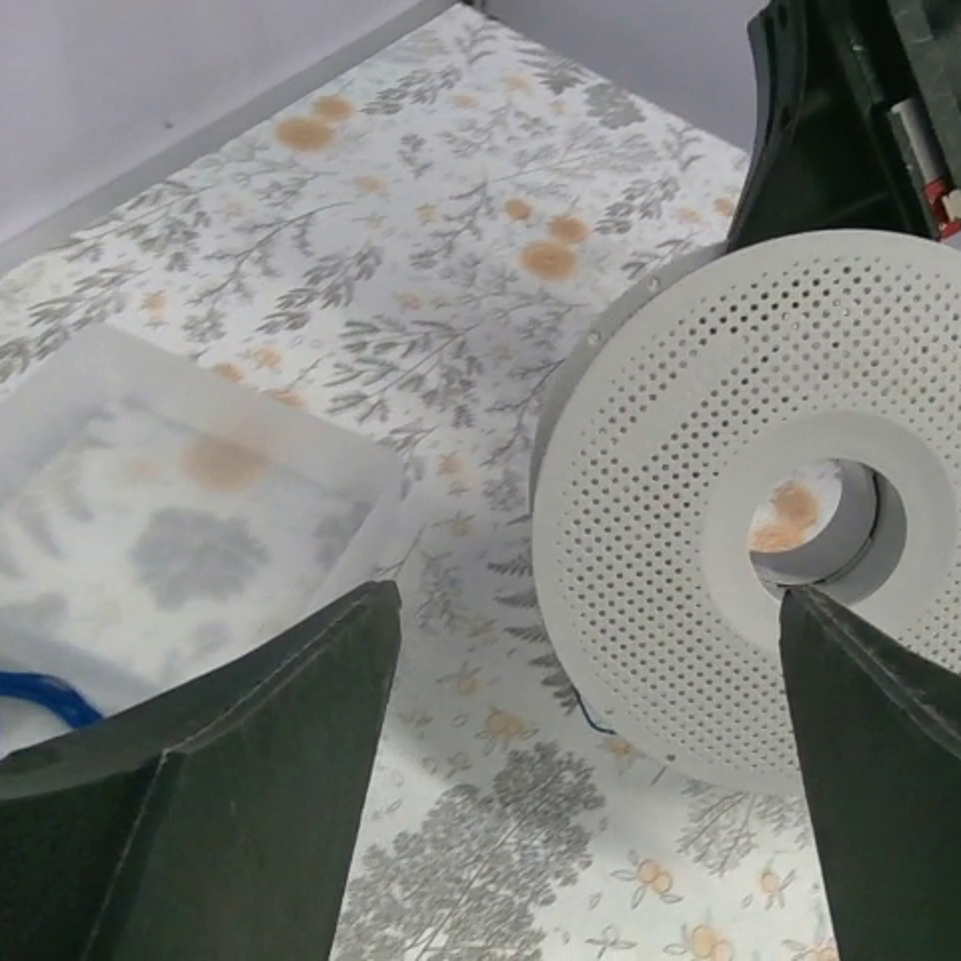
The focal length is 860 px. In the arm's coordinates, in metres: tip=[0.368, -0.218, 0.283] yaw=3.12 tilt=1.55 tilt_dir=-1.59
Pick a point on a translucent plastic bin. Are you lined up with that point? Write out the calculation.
Translucent plastic bin: pixel (147, 515)
Going straight down, the gripper lands at: (459, 930)
Error right in the image ≈ -0.175 m
Error up in the image ≈ 0.176 m
Image right, in the arm's axes = (cos(yaw), sin(yaw)) = (cos(3.12), sin(3.12)) = (-1.000, 0.022)
Image up, in the arm's axes = (-sin(yaw), cos(yaw)) = (-0.022, -1.000)
Move = error right · image right + error up · image up = -0.175 · (-1.000, 0.022) + 0.176 · (-0.022, -1.000) = (0.171, -0.180) m
Goal = tip + move = (0.368, -0.218) + (0.171, -0.180) = (0.539, -0.398) m
Length of the move = √(0.171² + (-0.180)²) = 0.248 m
Lined up (within 0.02 m)? 0.248 ≥ 0.02, so no
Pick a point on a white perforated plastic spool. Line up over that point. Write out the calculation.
White perforated plastic spool: pixel (843, 345)
Going straight down, the gripper lands at: (459, 930)
Error right in the image ≈ 0.085 m
Error up in the image ≈ 0.123 m
Image right, in the arm's axes = (cos(yaw), sin(yaw)) = (cos(3.12), sin(3.12)) = (-1.000, 0.022)
Image up, in the arm's axes = (-sin(yaw), cos(yaw)) = (-0.022, -1.000)
Move = error right · image right + error up · image up = 0.085 · (-1.000, 0.022) + 0.123 · (-0.022, -1.000) = (-0.088, -0.121) m
Goal = tip + move = (0.368, -0.218) + (-0.088, -0.121) = (0.280, -0.339) m
Length of the move = √((-0.088)² + (-0.121)²) = 0.150 m
Already lined up (within 0.02 m)? 0.150 ≥ 0.02, so no
